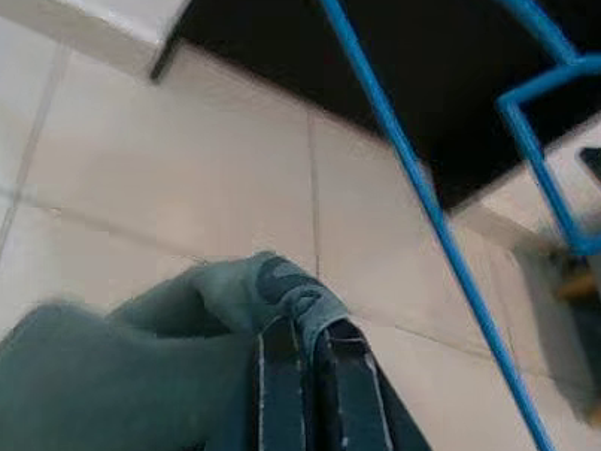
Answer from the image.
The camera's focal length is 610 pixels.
Find the distance between the point at column 2, row 238 and the camera. In cm, please.
Answer:
83.6
Find the distance between the point at column 287, row 339 and the camera. In cm, please.
Answer:
9.2
Find the distance between the point at column 2, row 262 and the camera. In cm, please.
Answer:
82.4
Find the distance between the point at column 160, row 366 and the camera. In cm, please.
Answer:
12.3
Find the distance between the point at column 169, row 381 and the camera. In cm, please.
Answer:
12.0
Find the distance between the point at column 184, row 412 and the camera. In cm, please.
Answer:
11.7
I'd like the distance from the camera to the point at column 284, row 380. In cm, please.
Answer:
8.3
